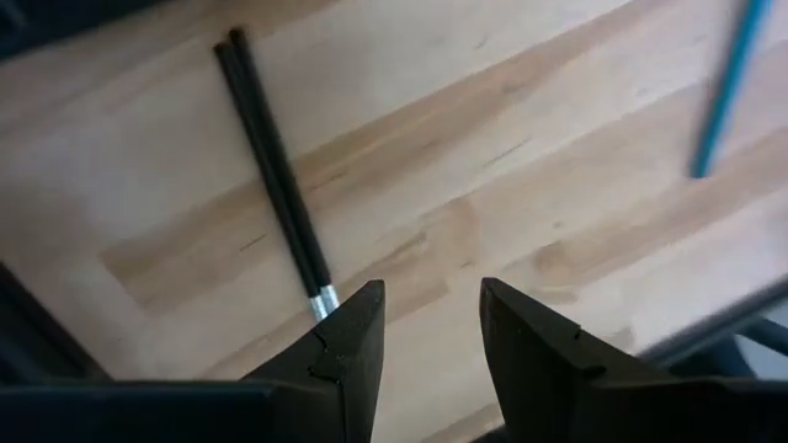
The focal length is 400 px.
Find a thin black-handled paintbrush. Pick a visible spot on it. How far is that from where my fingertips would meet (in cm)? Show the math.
Where the fingertips would meet: pixel (434, 294), depth ~ 11.0 cm
Thin black-handled paintbrush: pixel (273, 174), depth ~ 15.8 cm
Ahead = object depth - fingertip depth = 15.8 - 11.0 = 4.8 cm
Right of the fingertips ~ -5.9 cm
Down from the fingertips ~ -3.9 cm
Total distance = sqrt(ahead**2 + right**2 + down**2) = sqrt(4.8**2 + (-5.9)**2 + (-3.9)**2) = 8.5 cm
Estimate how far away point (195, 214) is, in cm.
16.0
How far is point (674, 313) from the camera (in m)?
0.23
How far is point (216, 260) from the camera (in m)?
0.17
